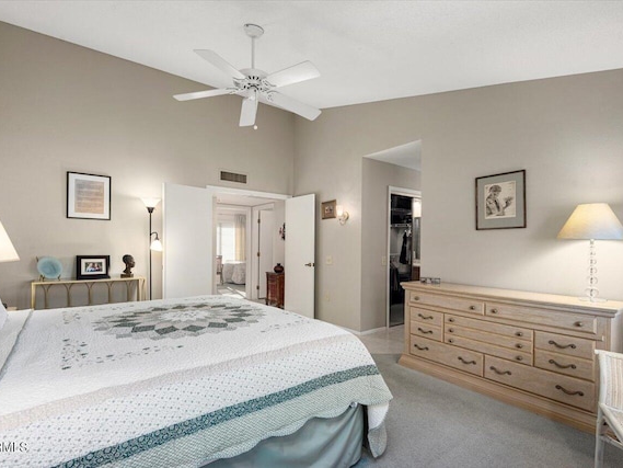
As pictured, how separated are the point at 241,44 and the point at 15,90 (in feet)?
7.94

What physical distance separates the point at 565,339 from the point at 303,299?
133 inches

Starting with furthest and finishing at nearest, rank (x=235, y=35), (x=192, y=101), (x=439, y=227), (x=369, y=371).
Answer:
(x=192, y=101) > (x=439, y=227) > (x=235, y=35) > (x=369, y=371)

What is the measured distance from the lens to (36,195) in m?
3.43

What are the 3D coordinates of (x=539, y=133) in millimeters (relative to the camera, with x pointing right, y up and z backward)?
(2024, 897, -3007)

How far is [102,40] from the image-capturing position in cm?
347

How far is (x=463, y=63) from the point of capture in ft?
9.76

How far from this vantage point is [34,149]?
3.42 meters

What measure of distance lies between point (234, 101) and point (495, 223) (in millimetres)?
3864

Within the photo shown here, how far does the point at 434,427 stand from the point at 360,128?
12.0 feet

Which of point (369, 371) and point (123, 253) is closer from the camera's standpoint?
point (369, 371)

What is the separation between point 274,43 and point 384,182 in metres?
2.59

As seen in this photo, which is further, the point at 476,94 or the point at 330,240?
the point at 330,240

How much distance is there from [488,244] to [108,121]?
176 inches

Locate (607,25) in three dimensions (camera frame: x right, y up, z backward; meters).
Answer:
(1.91, 1.35, -2.20)

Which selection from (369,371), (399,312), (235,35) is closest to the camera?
(369,371)

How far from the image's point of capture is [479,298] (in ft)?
9.59

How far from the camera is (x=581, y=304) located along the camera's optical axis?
2401 mm

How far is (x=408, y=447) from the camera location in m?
2.10

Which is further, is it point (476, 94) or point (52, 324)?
point (476, 94)

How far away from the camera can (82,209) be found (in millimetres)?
3692

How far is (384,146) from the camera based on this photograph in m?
4.37

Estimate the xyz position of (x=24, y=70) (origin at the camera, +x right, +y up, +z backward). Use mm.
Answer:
(-3012, 1712, -3369)
